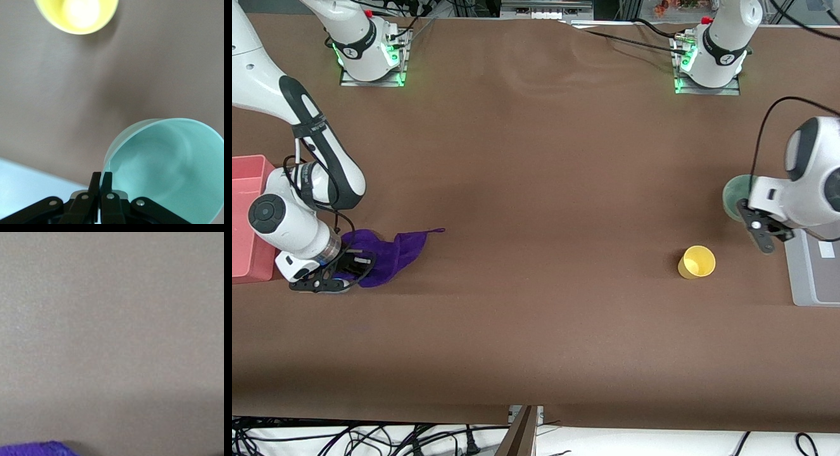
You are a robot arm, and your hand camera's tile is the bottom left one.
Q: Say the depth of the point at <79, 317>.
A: Depth: 0.167 m.
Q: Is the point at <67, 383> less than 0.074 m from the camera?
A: no
